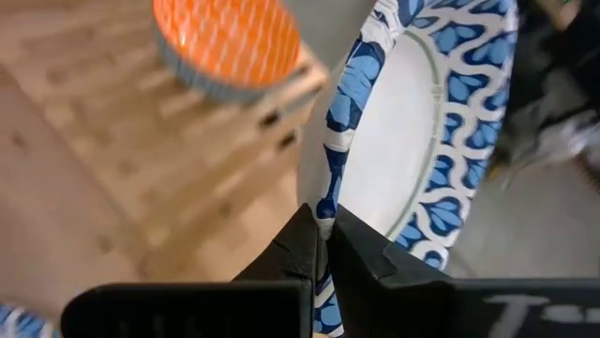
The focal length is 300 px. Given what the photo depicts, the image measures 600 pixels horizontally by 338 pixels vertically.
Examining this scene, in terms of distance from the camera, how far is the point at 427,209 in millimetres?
189

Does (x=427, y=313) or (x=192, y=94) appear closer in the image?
(x=427, y=313)

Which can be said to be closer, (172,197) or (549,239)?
(172,197)

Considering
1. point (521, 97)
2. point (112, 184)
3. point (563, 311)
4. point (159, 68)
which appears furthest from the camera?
point (521, 97)

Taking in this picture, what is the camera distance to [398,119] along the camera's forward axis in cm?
17.5

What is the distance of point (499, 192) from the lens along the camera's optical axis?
227.4cm

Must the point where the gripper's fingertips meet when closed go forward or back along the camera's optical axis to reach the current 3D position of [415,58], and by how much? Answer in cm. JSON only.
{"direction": "forward", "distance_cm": 6.1}

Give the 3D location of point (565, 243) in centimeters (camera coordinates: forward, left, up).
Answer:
(248.7, -222.4, -61.6)

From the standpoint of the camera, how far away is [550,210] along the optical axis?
2565 mm

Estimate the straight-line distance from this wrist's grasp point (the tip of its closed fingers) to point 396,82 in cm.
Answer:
9.8

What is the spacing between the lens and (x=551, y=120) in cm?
280.2

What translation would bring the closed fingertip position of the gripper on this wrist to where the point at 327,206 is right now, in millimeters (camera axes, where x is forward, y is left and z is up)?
(-21, 1, 8)

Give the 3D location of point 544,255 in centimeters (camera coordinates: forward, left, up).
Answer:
(227.6, -187.3, -65.5)

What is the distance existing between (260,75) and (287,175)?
97mm

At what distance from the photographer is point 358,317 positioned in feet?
0.24

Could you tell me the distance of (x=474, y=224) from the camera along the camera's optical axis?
6.577ft

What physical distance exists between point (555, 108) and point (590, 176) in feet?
3.17

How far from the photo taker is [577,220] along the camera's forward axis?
2.73 meters

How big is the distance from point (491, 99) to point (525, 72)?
7.943 feet

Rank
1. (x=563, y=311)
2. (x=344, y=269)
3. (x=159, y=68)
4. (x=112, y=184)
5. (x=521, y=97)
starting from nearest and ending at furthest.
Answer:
(x=563, y=311) → (x=344, y=269) → (x=112, y=184) → (x=159, y=68) → (x=521, y=97)

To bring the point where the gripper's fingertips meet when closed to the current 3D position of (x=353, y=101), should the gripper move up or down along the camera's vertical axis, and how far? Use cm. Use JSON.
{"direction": "up", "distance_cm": 3.8}

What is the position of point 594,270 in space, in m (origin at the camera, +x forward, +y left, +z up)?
(2.549, -2.517, -0.858)

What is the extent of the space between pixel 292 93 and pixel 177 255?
20.1 cm

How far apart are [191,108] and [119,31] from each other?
9.0 cm

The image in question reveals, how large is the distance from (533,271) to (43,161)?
276.9 cm

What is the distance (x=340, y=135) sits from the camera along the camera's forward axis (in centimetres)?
8.9

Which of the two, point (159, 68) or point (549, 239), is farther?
point (549, 239)
